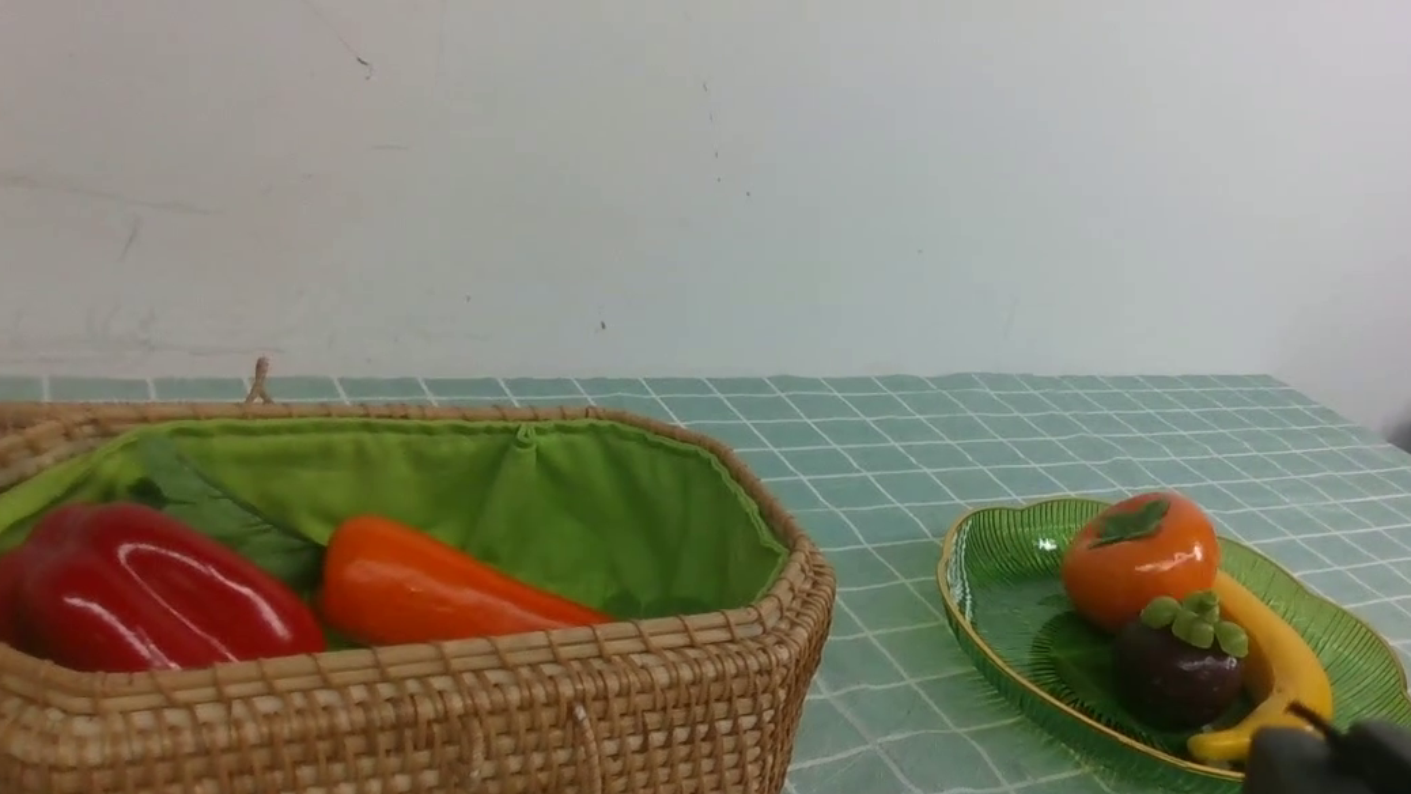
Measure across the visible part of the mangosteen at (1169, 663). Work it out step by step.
True span ≈ 6.2 cm
Edge pixels: (1117, 672), (1246, 652)
Span in the image = √((1246 − 1117)² + (672 − 652)²) = 131 px
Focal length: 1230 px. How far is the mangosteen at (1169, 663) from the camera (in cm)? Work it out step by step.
Distance = focal length × true span / span in the image = 1230 × 6.2 / 131 = 58.2 cm
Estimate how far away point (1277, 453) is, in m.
1.09
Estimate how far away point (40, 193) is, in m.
0.63
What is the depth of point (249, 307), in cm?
71.3
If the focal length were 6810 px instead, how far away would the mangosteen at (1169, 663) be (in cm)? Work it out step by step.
Distance = focal length × true span / span in the image = 6810 × 6.2 / 131 = 322.3 cm
